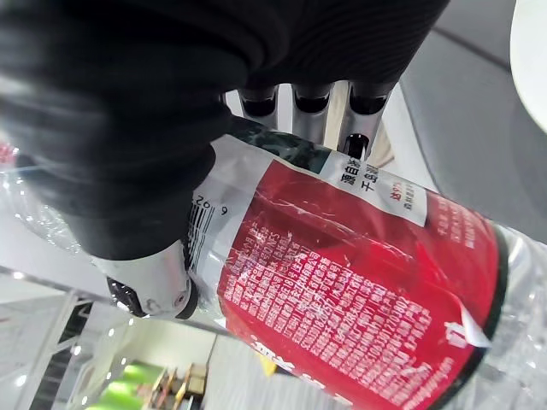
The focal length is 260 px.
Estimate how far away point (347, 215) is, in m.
0.077
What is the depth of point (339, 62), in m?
0.067
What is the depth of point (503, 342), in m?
0.066
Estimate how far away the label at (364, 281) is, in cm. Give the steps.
Real span ≈ 7.2 cm
Edge pixels: (244, 214), (478, 346)
Apparent span = √((478 - 244)² + (346 - 214)²) = 269 px
Depth = focal length · real span / apparent span = 260 · 7.2 / 269 = 7.0 cm
